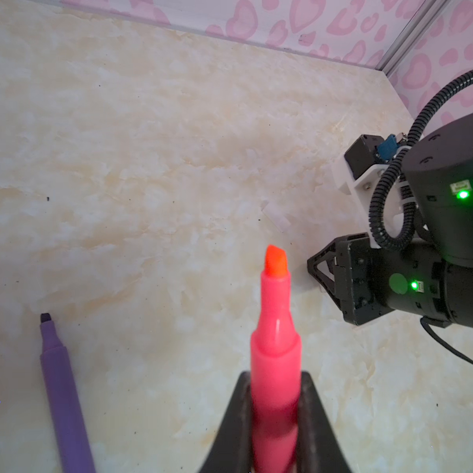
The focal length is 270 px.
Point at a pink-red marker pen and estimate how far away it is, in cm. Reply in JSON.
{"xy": [276, 340], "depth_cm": 6.9}
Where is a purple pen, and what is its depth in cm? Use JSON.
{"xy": [66, 408], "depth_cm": 17.5}
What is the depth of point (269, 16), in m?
0.47
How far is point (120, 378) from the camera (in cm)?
20.3
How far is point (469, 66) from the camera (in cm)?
56.0
